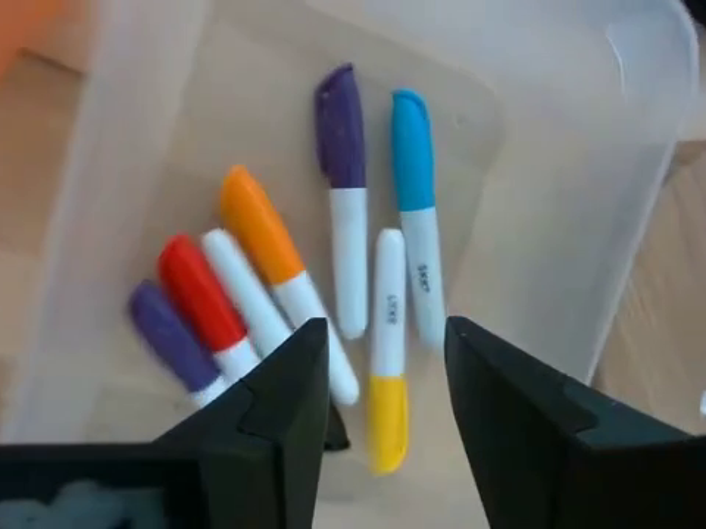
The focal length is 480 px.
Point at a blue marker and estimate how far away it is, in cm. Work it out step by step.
Position in the image: (414, 152)
Edges: (408, 91), (426, 346)
Apparent size = √((426 − 408)² + (346 − 91)²) = 256 px
True size ≈ 8.8 cm
Depth = focal length × true size ÷ apparent size = 480 × 8.8 ÷ 256 = 16.5 cm
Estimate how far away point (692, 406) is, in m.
0.181
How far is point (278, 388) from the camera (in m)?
0.074
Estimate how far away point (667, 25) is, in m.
0.118
